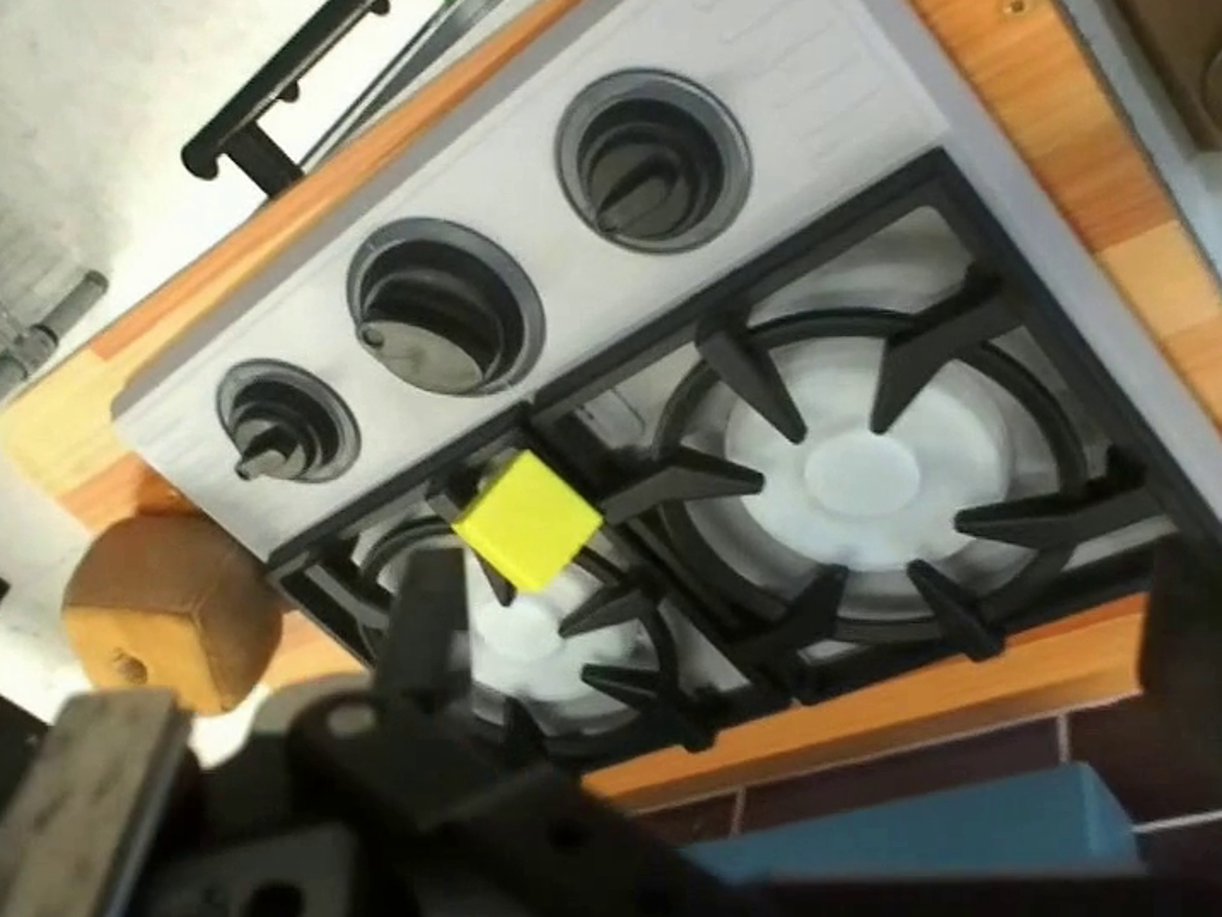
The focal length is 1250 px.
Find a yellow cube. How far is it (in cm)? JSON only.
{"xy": [528, 523], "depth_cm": 34.9}
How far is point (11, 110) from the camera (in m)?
1.08
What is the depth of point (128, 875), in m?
0.09
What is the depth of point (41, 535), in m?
1.42
